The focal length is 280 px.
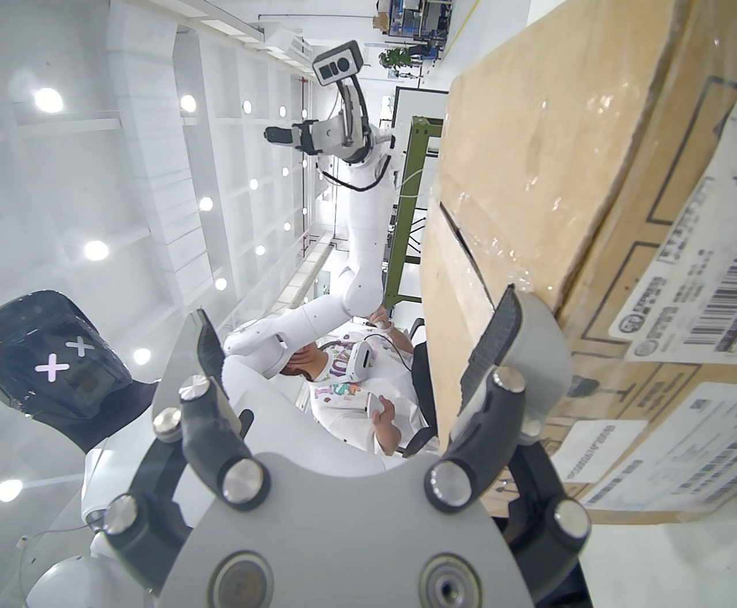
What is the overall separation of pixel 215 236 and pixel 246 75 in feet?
9.864

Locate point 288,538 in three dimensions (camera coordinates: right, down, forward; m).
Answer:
(-0.012, 0.046, 0.048)

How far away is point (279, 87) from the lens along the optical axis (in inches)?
225.43

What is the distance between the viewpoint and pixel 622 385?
8.4 cm

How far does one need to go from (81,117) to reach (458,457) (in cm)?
471.4

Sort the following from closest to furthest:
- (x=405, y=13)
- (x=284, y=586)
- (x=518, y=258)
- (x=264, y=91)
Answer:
(x=284, y=586)
(x=518, y=258)
(x=405, y=13)
(x=264, y=91)

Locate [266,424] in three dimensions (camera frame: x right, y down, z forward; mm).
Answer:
(-142, 207, 426)

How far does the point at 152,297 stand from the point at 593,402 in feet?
15.967

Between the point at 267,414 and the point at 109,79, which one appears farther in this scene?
the point at 109,79

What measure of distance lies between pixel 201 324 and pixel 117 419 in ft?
1.584

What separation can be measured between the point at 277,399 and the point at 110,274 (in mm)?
4141

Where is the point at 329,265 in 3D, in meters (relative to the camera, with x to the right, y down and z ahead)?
(-0.703, -0.652, 6.784)

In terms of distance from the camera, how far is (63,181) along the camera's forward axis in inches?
109.55

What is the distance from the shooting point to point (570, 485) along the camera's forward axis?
121 millimetres

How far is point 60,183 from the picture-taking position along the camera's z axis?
276.1cm

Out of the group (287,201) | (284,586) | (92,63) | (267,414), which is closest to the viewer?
(284,586)

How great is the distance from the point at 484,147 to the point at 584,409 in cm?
14.2

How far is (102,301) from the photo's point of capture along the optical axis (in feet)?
10.748

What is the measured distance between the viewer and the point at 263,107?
5349mm

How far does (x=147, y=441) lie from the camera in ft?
1.166

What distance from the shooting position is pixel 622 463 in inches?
4.20

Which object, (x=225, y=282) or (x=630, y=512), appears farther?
(x=225, y=282)

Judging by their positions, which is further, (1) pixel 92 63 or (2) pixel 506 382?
(1) pixel 92 63
